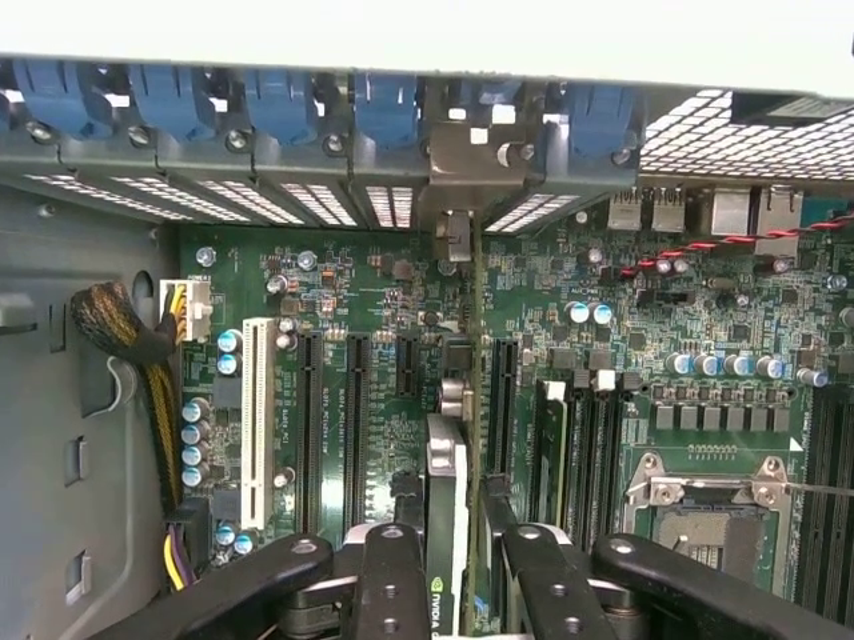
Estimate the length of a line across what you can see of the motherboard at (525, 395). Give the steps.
Real span: about 27.8 cm
Endpoints: (183, 376), (813, 411)
Span in the image = sqrt((813 - 183)^2 + (411 - 376)^2) = 631 px
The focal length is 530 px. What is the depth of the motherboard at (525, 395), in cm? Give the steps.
Depth = focal length * real span / span in the image = 530 * 27.8 / 631 = 23.4 cm
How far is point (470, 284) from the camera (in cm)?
22.3
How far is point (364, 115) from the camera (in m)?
0.099
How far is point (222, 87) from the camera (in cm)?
10.5
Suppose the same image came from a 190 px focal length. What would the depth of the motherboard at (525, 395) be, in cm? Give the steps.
Depth = focal length * real span / span in the image = 190 * 27.8 / 631 = 8.4 cm
